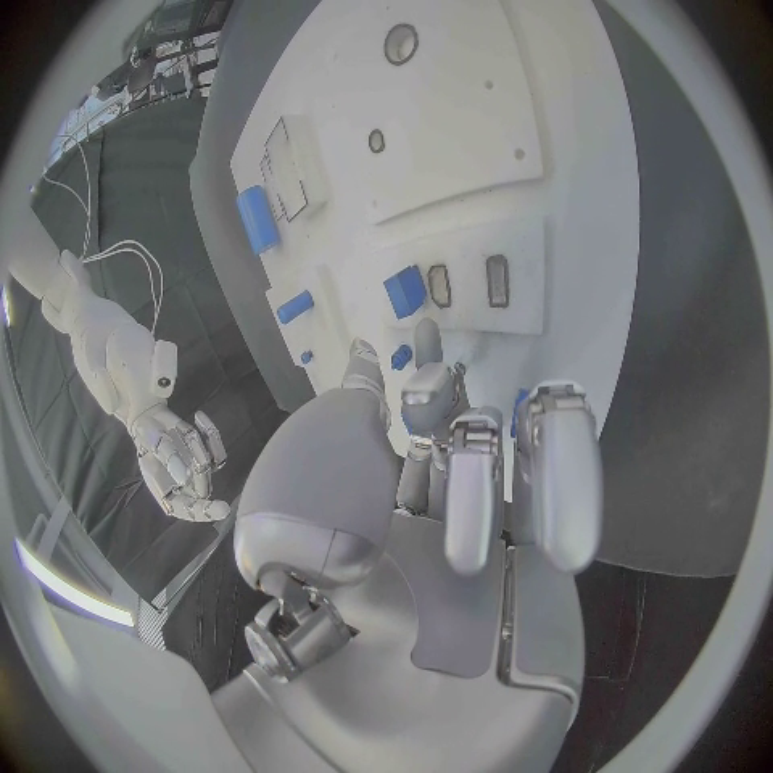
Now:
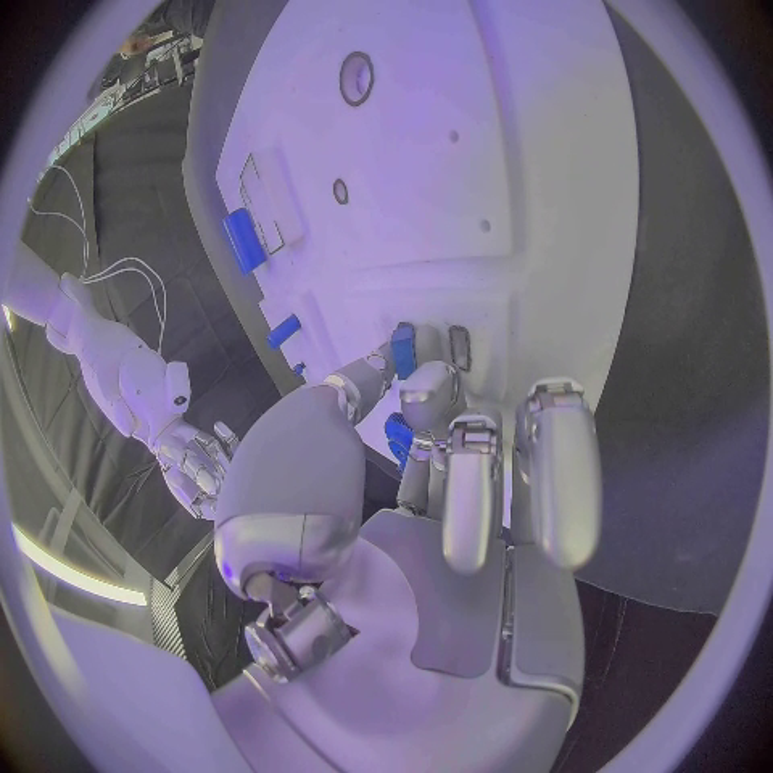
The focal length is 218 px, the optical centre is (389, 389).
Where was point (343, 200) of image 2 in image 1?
[379, 149]
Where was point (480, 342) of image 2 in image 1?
[518, 270]
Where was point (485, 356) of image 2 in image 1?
[523, 286]
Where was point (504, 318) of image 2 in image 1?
[541, 239]
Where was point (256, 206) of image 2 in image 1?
[278, 176]
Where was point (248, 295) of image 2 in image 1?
[253, 289]
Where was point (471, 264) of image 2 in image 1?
[504, 197]
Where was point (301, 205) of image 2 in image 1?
[328, 167]
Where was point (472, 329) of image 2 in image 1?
[511, 255]
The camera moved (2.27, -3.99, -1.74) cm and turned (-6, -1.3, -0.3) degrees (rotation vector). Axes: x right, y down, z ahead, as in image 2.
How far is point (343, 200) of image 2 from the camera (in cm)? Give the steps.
In image 1: (379, 149)
Lens distortion: too large to triangulate
Estimated depth ≈ 10.9 cm
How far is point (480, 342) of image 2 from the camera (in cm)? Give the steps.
In image 1: (518, 270)
Lens distortion: too large to triangulate
Estimated depth ≈ 10.7 cm
